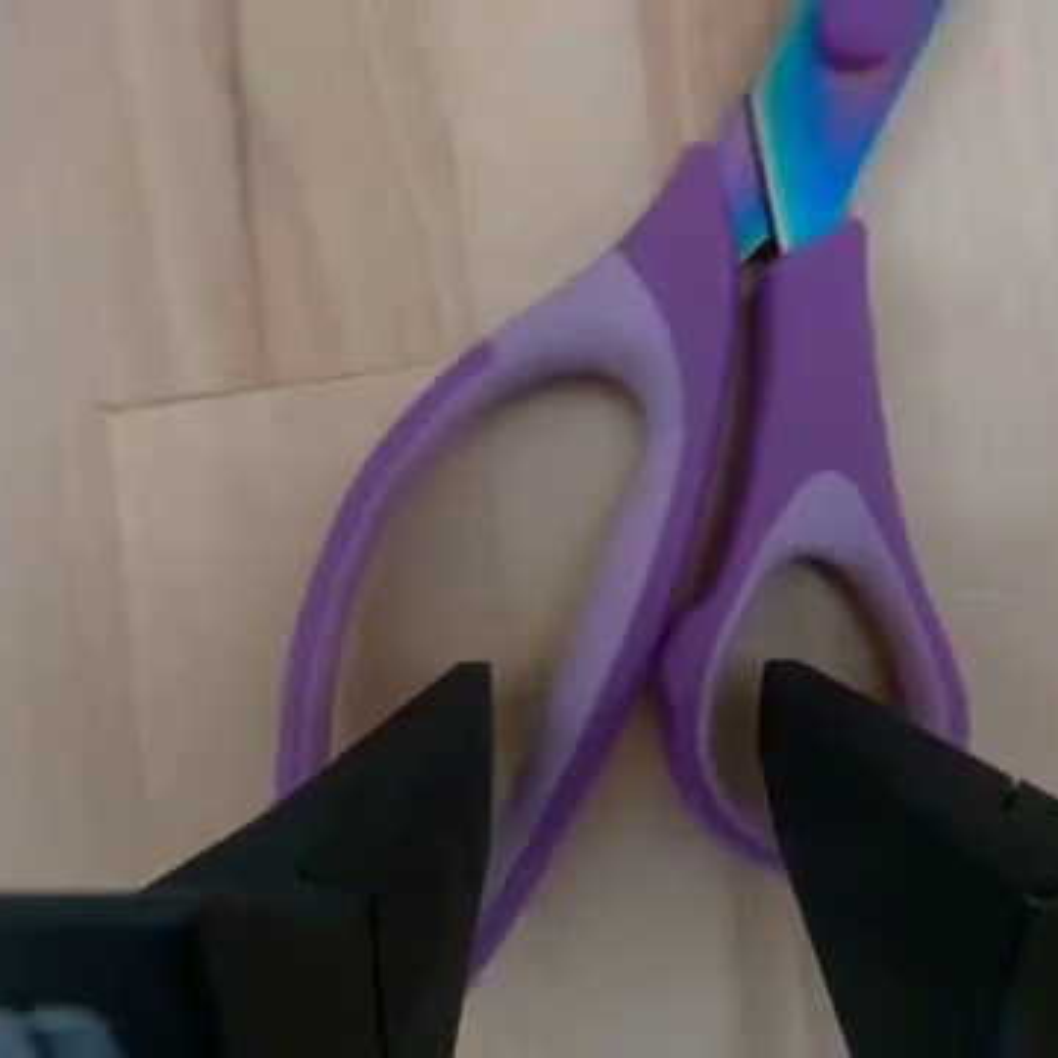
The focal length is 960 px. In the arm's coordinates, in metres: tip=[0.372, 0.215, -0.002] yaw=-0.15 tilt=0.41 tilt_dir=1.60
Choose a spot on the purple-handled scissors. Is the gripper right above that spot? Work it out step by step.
Purple-handled scissors: at (615, 615)
Spot straight below the gripper: (627, 697)
Error right in the image: about -0.001 m
Error up in the image: about 0.009 m
Image right, in the arm's axes = (cos(yaw), sin(yaw)) = (cos(-0.15), sin(-0.15)) = (0.989, -0.149)
Image up, in the arm's axes = (-sin(yaw), cos(yaw)) = (0.149, 0.989)
Move = error right * image right + error up * image up = -0.001 * (0.989, -0.149) + 0.009 * (0.149, 0.989) = (0.000, 0.009) m
New position = tip + move = (0.372, 0.215) + (0.000, 0.009) = (0.372, 0.224) m
Length of the move = sqrt(0.000^2 + 0.009^2) = 0.009 m
Lined up (within 0.02 m)? 0.009 < 0.02, so yes
